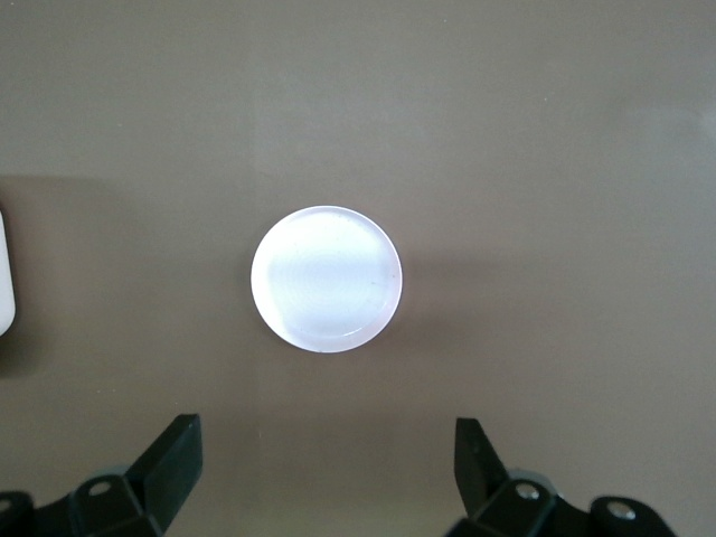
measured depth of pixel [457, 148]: 52.4 cm
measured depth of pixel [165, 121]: 51.2 cm
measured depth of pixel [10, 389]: 57.2 cm
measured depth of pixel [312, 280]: 54.9 cm
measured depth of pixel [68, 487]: 60.1 cm
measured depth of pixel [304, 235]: 53.7 cm
